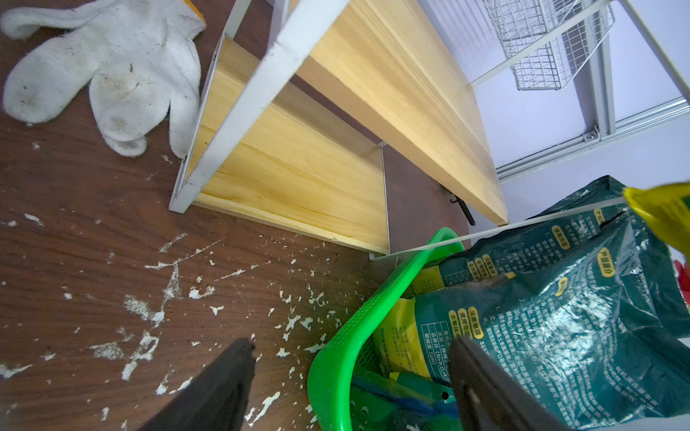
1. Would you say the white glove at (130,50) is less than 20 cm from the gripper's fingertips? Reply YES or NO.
NO.
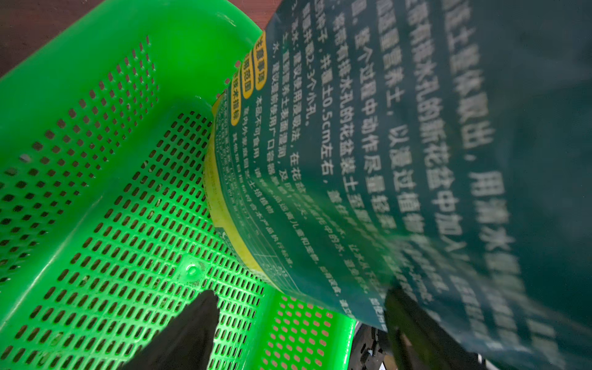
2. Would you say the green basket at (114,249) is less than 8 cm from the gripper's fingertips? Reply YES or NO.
NO.
